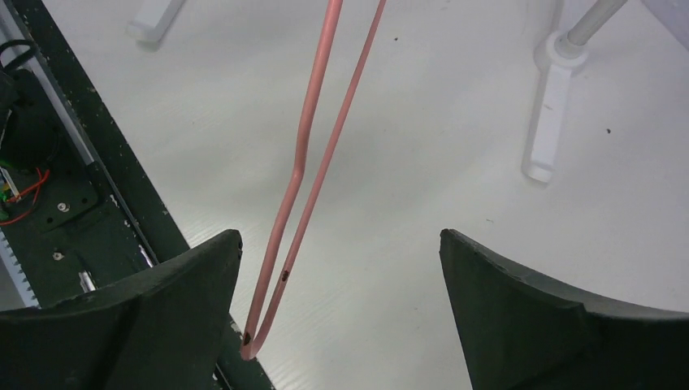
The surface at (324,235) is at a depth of 40.5 cm.
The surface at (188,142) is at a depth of 41.9 cm.
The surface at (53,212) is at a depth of 38.4 cm.
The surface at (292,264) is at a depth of 39.3 cm.
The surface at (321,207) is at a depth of 41.1 cm.
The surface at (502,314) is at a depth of 9.1 cm.
